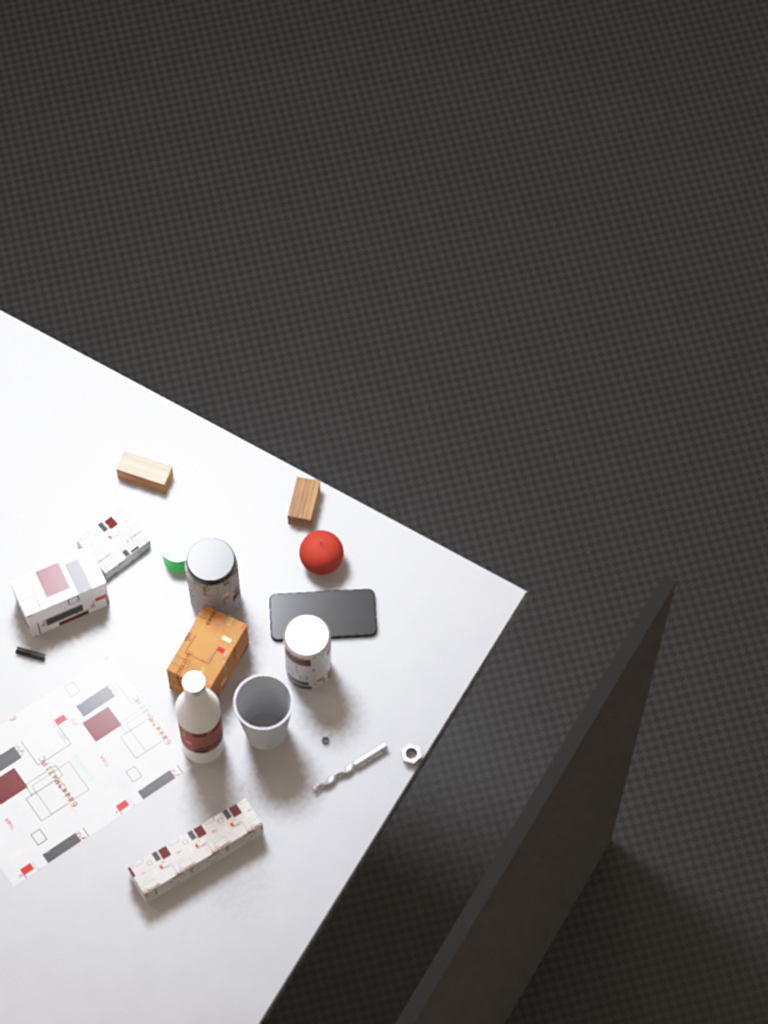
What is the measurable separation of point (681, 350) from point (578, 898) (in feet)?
3.525

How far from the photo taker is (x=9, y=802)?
379.7cm

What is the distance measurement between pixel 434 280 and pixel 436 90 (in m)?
0.425

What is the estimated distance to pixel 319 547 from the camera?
390.3cm

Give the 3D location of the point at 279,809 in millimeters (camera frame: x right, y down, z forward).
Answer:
(-145, 413, 3795)

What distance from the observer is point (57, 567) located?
3.867 m

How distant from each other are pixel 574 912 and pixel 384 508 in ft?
2.674

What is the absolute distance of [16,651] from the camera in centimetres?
388.5

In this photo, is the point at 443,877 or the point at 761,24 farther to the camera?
the point at 761,24

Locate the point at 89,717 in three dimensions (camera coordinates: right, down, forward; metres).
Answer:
(-0.415, 0.289, 3.852)

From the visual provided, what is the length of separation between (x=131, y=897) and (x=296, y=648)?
1.338 ft

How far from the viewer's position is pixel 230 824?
374.3 cm

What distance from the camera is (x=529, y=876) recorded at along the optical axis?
12.420 feet

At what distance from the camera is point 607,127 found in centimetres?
525.9

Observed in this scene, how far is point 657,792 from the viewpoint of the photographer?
4.676 m

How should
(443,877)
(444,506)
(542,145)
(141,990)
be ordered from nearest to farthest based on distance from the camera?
(141,990), (443,877), (444,506), (542,145)

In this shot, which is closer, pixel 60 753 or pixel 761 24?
pixel 60 753
